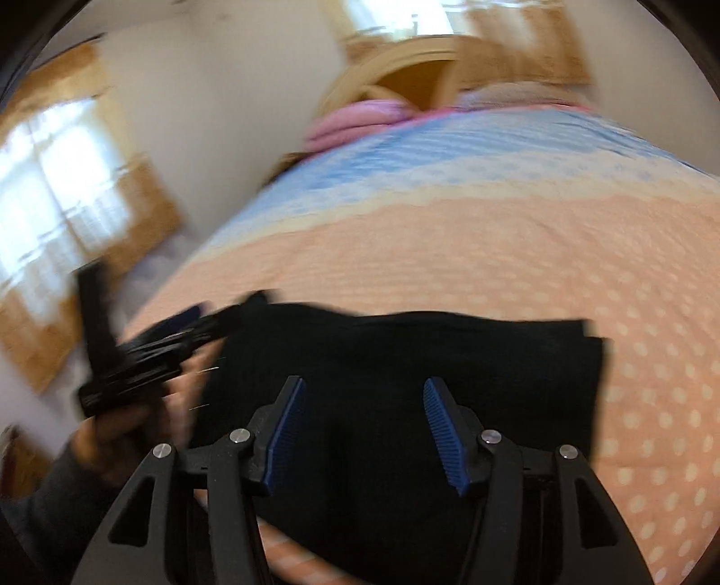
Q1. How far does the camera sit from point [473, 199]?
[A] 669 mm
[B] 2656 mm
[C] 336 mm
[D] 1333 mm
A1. [C]

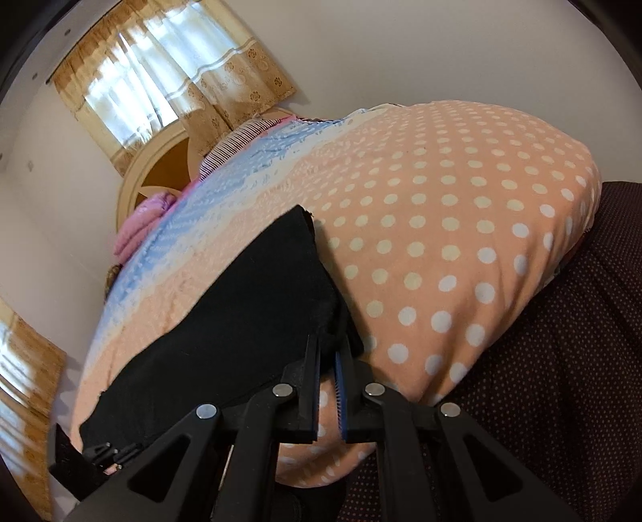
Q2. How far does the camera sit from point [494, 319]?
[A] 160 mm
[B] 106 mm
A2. [B]

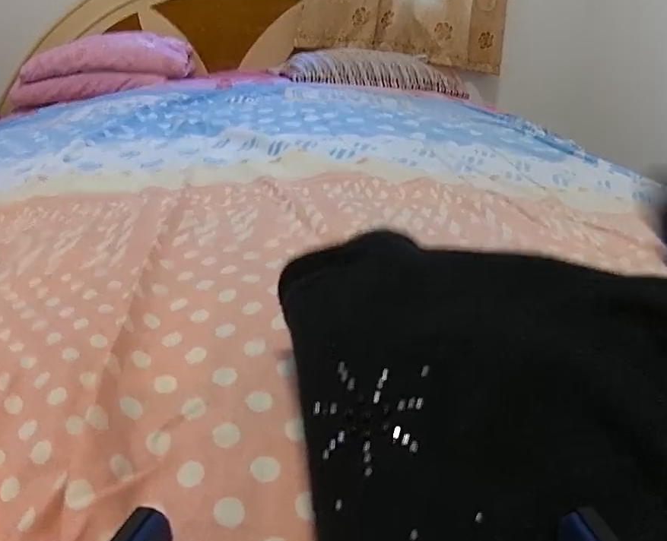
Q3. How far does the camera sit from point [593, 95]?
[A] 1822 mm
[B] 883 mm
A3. [A]

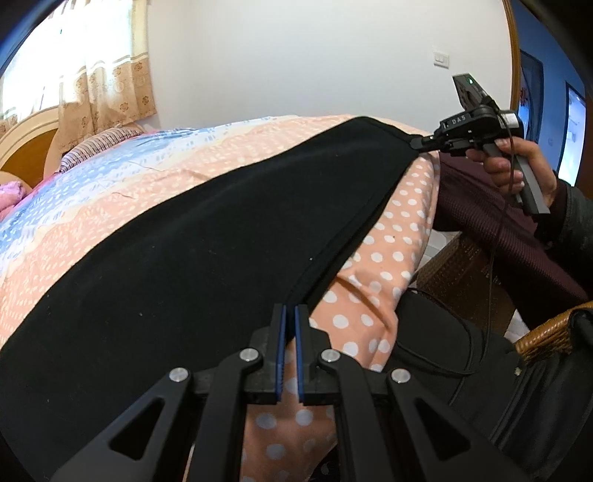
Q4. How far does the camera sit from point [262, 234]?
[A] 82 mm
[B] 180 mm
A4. [B]

